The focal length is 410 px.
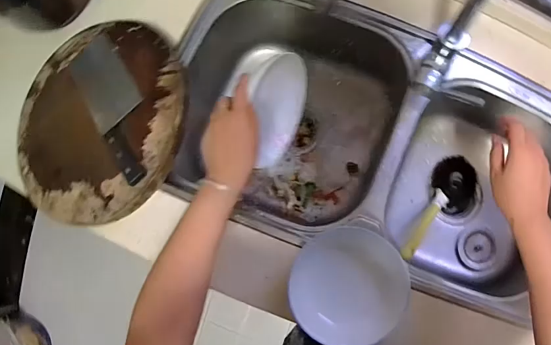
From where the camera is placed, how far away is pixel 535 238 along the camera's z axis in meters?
0.370

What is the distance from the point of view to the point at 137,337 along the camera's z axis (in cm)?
36.1

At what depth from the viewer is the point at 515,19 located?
563mm

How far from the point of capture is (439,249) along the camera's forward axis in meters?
0.713

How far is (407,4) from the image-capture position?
613 millimetres

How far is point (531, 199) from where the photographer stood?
390mm

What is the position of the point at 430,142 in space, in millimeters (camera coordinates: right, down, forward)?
(297, -62, 749)

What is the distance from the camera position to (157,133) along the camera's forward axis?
1.939 feet

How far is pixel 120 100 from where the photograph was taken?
0.604m

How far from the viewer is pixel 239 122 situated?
0.525 metres

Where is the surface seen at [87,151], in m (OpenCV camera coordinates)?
(-0.305, -0.041, 0.602)

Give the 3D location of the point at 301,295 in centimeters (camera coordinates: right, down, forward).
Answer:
(3.1, 16.1, 51.9)
